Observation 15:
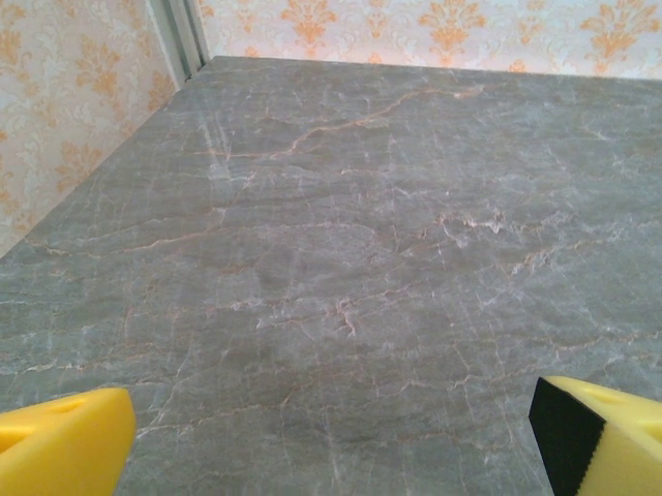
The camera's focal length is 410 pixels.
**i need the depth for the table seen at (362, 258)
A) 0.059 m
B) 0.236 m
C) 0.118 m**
B

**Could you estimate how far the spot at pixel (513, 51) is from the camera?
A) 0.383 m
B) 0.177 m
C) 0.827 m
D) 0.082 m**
A

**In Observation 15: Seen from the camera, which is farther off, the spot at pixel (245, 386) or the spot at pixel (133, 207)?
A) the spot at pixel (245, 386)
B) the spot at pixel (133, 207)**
B

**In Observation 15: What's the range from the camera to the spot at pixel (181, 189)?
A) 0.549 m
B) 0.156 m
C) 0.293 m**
C

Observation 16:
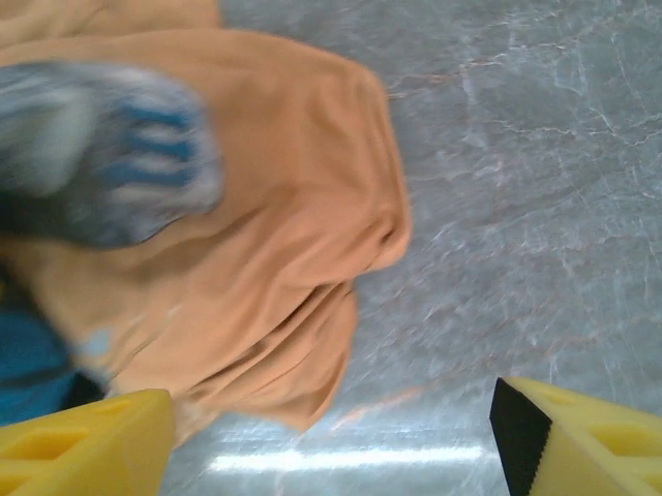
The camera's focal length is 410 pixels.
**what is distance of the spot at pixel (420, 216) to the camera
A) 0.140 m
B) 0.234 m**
B

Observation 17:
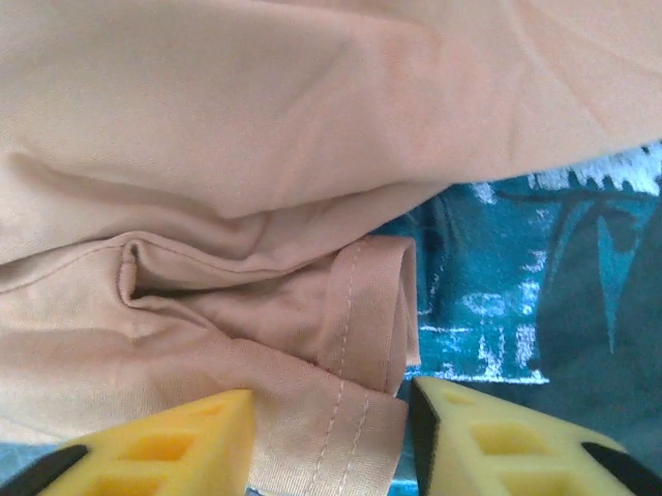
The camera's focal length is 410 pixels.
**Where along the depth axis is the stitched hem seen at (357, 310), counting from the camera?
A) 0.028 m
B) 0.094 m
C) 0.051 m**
B

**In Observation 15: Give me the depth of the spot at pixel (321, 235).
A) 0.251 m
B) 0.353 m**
A

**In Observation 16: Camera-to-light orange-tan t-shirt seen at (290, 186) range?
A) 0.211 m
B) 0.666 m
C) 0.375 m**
A

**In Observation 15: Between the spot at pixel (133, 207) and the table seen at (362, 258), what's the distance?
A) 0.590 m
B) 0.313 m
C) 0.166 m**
C

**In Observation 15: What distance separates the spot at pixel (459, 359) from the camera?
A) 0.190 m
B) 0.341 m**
A

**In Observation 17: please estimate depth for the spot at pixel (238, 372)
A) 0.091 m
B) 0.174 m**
A

